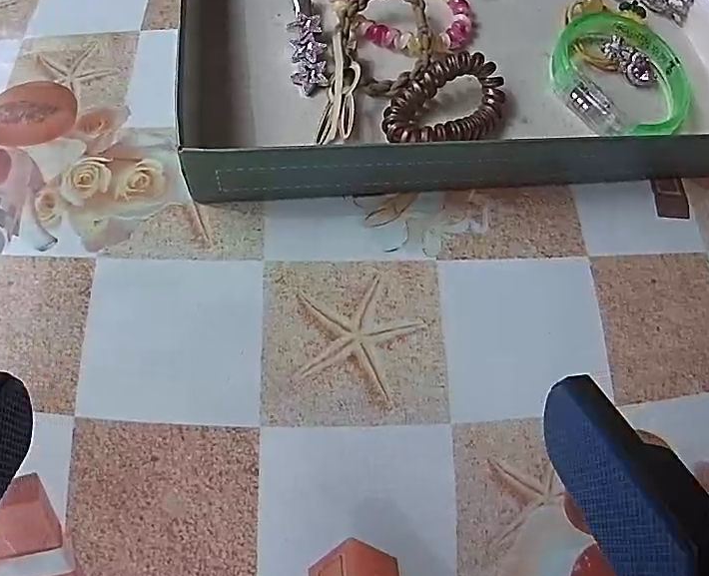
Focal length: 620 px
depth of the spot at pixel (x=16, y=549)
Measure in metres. Looks like 0.180 m.
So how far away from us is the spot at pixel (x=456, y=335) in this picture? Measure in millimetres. Roughly 228 mm from the viewpoint.
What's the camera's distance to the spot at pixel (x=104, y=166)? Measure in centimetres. Roughly 24.3 cm from the viewpoint.
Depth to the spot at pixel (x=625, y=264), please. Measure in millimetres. 246 mm, roughly.
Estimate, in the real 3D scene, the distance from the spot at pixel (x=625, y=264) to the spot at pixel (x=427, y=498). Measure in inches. Roughly 5.0 in in a straight line.
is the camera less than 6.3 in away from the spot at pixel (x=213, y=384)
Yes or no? no
